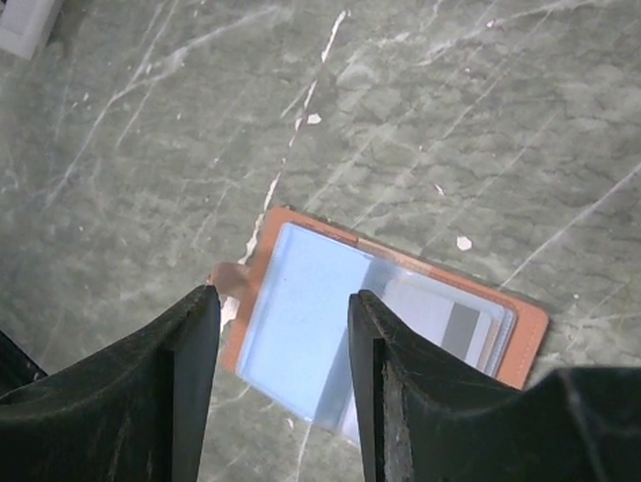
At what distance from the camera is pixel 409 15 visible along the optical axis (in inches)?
11.20

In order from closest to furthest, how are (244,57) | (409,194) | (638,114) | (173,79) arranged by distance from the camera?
1. (638,114)
2. (409,194)
3. (244,57)
4. (173,79)

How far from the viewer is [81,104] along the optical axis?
0.405m

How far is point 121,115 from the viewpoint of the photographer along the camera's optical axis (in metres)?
0.384

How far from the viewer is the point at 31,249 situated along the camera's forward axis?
42.6 centimetres

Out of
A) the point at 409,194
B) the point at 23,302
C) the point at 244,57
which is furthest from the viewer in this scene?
the point at 23,302

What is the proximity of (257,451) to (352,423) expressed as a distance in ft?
0.236

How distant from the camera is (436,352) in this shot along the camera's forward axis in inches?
3.77

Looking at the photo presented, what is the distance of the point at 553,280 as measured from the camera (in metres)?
0.246

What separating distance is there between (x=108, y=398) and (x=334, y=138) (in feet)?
0.799

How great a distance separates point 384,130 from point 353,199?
4.1 cm

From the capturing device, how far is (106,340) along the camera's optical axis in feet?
1.244

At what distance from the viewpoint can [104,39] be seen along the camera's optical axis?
397mm

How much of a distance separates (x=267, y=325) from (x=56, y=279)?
0.680ft

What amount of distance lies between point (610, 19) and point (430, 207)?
11.6 cm

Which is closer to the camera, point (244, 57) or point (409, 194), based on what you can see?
point (409, 194)

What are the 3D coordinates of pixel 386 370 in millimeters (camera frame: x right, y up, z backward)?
(12, -23, -95)

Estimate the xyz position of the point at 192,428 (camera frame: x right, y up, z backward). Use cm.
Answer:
(-3.0, -4.4, -12.5)

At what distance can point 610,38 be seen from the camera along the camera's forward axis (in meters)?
0.240

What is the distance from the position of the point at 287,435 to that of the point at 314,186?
144 mm

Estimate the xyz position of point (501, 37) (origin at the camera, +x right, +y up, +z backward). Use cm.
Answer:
(8.9, 10.0, -26.2)

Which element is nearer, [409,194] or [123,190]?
[409,194]

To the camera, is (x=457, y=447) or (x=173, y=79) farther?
(x=173, y=79)
